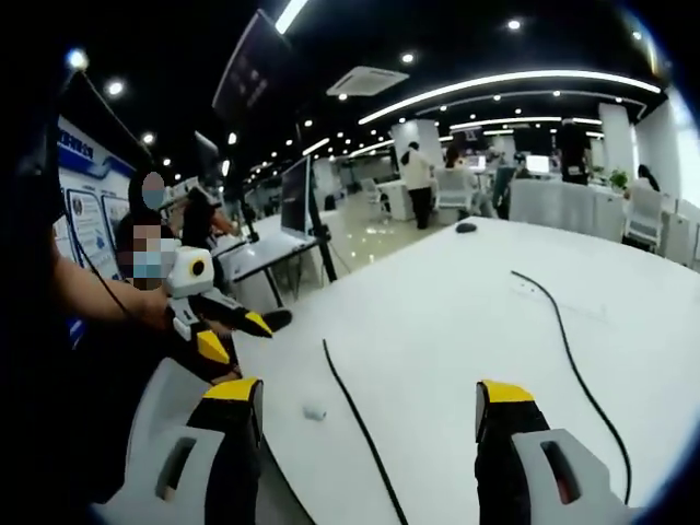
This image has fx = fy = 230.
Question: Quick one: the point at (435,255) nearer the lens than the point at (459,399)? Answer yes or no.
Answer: no

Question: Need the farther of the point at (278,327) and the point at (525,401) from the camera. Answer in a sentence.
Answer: Comparing the point at (525,401) and the point at (278,327), the more distant object is the point at (278,327).

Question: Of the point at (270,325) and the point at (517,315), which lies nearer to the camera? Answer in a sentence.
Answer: Between the point at (270,325) and the point at (517,315), the one closer to the camera is the point at (517,315).

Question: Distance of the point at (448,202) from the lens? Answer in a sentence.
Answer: The point at (448,202) sits 280.3 centimetres from the camera.

